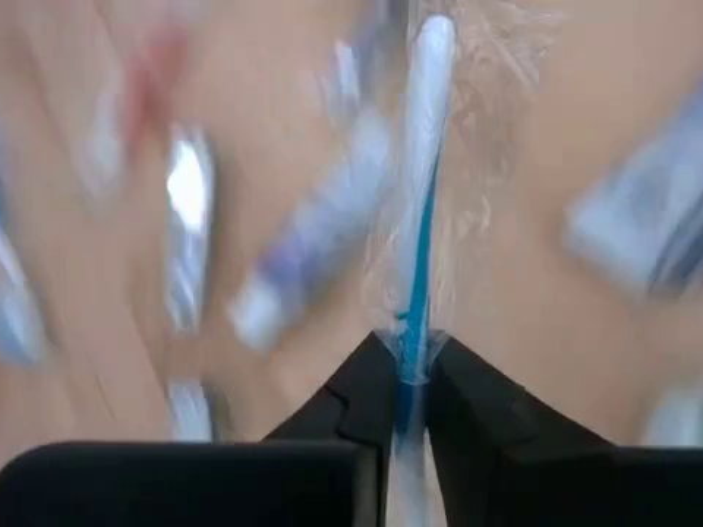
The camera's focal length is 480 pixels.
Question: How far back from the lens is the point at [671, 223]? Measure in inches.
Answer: Roughly 6.6 inches from the viewpoint.

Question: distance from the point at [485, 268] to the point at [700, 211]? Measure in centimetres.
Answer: The distance is about 7.9 centimetres.

